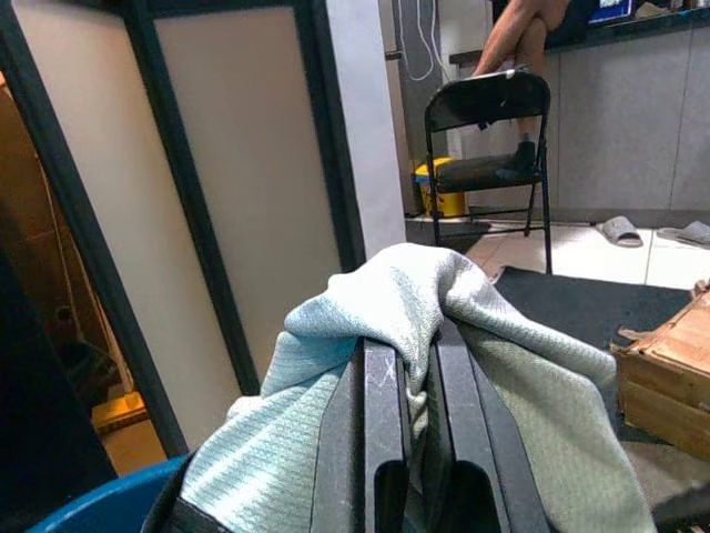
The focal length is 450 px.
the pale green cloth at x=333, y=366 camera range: 4.1in
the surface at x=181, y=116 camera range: 33.3in
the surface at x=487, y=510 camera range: 2.6in
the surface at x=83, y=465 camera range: 15.2in
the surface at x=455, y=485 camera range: 2.8in
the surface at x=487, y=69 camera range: 61.6in
